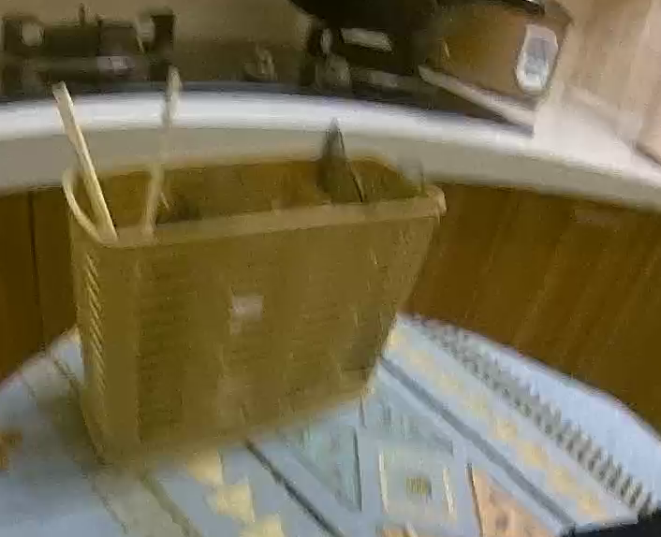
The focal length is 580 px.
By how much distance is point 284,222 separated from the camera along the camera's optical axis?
250 millimetres

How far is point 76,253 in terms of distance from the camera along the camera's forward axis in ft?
0.80

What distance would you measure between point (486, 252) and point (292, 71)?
0.36 meters

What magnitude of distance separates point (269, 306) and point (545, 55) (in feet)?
3.36

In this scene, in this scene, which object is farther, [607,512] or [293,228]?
[607,512]

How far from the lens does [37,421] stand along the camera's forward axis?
299 millimetres

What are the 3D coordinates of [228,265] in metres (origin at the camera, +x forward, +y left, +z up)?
(0.248, 0.044, 0.002)

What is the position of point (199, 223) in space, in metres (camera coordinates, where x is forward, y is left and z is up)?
(0.311, 0.070, 0.026)

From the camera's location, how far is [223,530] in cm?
26.9

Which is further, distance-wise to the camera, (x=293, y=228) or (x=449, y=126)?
(x=449, y=126)

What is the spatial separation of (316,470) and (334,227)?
0.14m

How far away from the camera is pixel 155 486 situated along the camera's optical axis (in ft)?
0.93

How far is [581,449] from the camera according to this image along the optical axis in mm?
390

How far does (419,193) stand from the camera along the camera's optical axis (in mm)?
327

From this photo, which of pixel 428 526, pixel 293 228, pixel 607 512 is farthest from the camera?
pixel 607 512

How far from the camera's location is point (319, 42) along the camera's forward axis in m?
0.86

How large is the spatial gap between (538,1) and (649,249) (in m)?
0.52

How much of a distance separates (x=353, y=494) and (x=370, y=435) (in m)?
0.05

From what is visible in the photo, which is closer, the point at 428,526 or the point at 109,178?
the point at 109,178

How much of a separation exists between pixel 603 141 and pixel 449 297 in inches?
21.56

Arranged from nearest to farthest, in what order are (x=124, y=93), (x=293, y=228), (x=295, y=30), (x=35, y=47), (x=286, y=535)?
(x=293, y=228) < (x=286, y=535) < (x=124, y=93) < (x=35, y=47) < (x=295, y=30)

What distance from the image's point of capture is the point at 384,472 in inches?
12.92

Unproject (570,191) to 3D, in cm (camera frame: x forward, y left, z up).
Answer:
(79.1, -34.8, 12.8)
